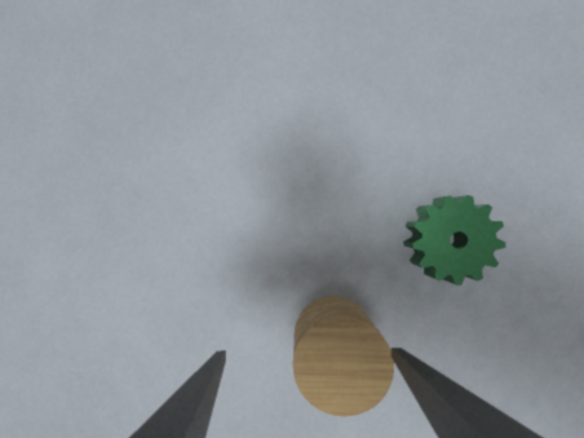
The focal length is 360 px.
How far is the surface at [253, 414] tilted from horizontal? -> About 0 degrees.
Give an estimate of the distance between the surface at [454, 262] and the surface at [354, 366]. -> About 9 cm.
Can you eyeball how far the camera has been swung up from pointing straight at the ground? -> About 1 degree.
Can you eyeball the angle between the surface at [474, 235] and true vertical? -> About 89 degrees.
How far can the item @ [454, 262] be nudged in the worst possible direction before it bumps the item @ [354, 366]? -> About 4 cm.
